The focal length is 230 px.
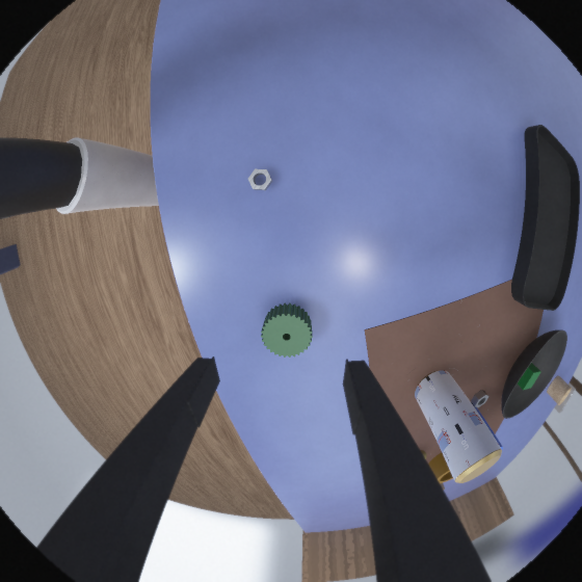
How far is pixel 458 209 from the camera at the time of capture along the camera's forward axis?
0.161m

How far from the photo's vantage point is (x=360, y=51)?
11.3 cm

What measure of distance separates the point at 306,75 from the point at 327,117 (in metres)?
0.048

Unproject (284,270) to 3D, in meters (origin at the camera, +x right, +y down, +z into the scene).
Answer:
(-0.006, -0.017, 0.189)

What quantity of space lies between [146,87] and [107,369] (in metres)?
2.086

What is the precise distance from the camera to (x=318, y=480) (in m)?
0.326

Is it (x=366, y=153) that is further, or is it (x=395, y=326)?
(x=395, y=326)

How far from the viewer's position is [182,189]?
6.55 inches

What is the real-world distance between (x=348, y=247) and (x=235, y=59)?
0.207 meters

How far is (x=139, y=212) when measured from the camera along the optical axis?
0.968 meters

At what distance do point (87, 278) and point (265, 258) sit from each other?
65.71 inches

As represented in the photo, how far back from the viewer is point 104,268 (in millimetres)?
1083

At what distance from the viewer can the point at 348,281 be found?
190 millimetres

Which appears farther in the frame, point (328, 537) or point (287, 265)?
point (328, 537)

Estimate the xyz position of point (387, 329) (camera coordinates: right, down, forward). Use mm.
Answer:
(94, 38, 204)

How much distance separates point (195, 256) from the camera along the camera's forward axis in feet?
0.613
